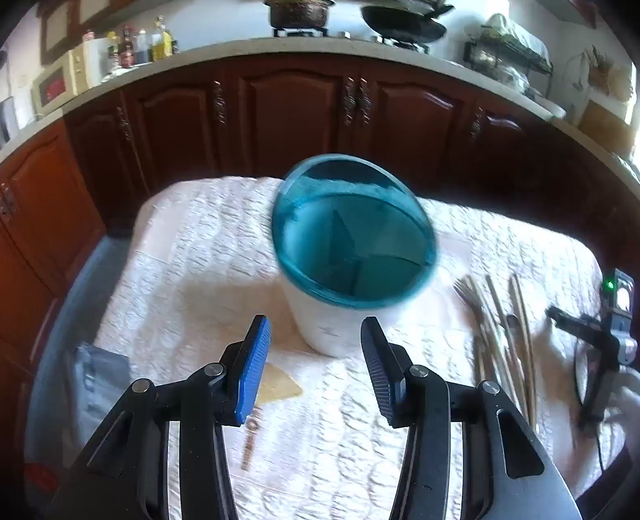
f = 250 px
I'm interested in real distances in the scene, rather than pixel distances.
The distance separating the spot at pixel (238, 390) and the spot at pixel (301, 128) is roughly 77.8 cm.
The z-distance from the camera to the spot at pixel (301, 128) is 70.5 cm.
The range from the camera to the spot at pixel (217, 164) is 77.8 cm.
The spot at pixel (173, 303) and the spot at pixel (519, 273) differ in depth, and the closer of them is the spot at pixel (173, 303).
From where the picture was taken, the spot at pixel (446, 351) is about 23.5 cm away.
